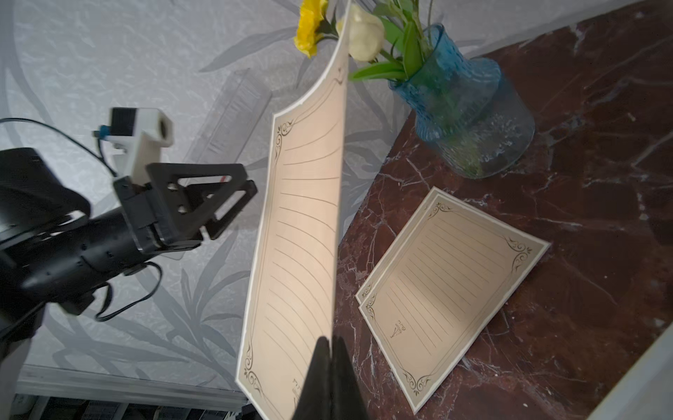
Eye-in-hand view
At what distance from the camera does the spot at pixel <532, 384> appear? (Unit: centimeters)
The z-distance from the camera to the spot at pixel <532, 384> is 23.6 cm.
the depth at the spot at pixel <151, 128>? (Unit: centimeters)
The camera is separated from the spot at pixel <151, 128> by 23.5 cm.
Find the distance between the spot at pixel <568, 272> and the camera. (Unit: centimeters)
From the viewpoint of this photo, the spot at pixel <568, 272> is 24.9 cm away.
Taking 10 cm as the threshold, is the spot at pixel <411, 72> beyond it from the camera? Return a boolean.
true
